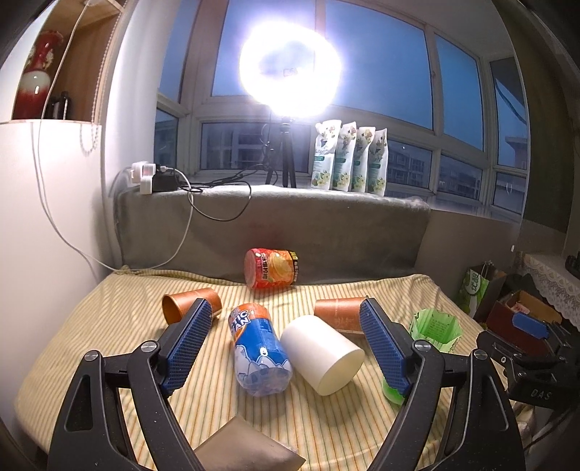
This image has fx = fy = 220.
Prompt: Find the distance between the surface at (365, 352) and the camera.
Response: 29.6 cm

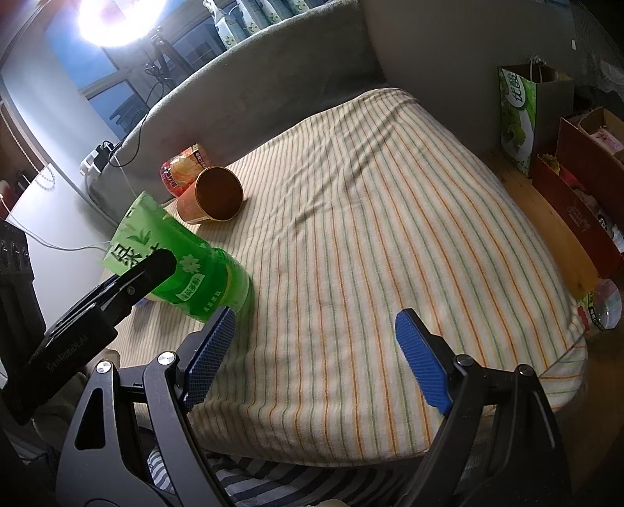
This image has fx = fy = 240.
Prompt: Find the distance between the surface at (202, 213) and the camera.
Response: 26.1 cm

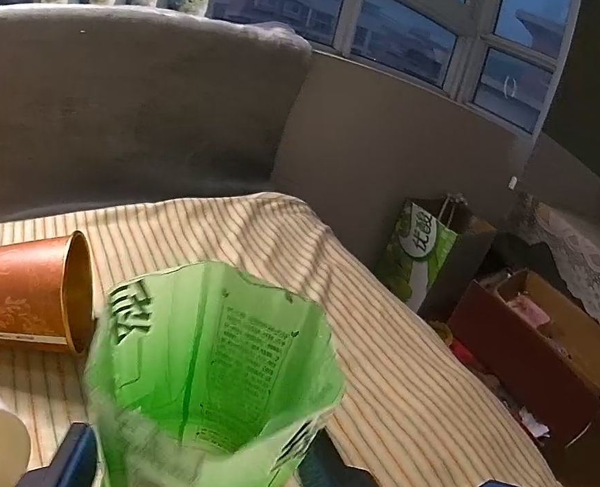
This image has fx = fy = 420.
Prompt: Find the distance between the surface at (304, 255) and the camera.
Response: 38.6 cm

